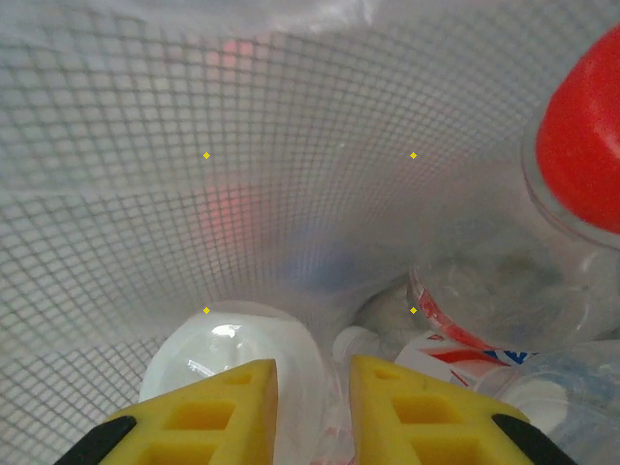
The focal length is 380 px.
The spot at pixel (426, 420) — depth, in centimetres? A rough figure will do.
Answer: 7 centimetres
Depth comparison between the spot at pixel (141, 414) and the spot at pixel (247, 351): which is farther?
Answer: The spot at pixel (247, 351)
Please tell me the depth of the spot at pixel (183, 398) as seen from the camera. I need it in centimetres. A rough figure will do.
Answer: 7 centimetres
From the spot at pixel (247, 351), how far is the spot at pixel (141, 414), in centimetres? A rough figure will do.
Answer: 5 centimetres
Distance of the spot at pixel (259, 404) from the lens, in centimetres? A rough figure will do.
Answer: 7 centimetres
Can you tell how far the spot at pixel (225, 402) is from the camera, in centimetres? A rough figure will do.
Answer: 7 centimetres
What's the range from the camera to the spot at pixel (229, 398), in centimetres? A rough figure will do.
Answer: 7 centimetres
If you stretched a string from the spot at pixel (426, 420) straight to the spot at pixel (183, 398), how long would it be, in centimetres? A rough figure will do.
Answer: 5 centimetres
